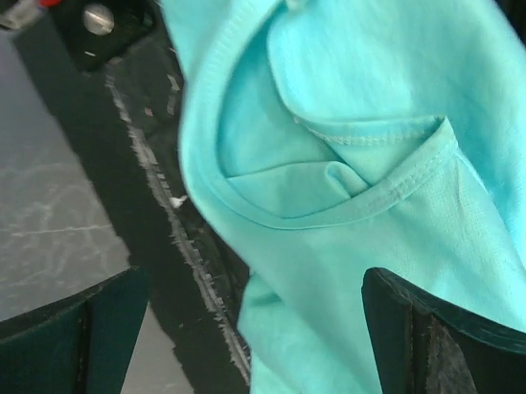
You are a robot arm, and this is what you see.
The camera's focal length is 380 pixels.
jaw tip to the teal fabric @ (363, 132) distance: 0.102 metres
